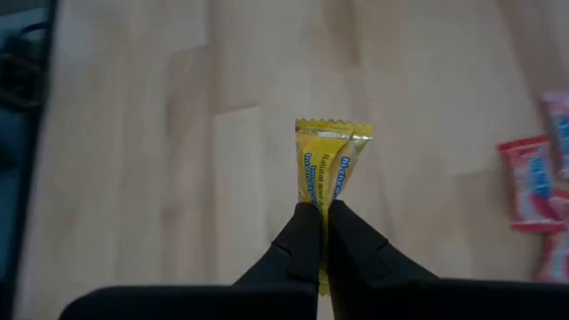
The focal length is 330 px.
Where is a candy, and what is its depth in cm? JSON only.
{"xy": [524, 152], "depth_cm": 21.3}
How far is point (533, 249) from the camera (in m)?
0.206
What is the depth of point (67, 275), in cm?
28.9
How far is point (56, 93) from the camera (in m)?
0.356
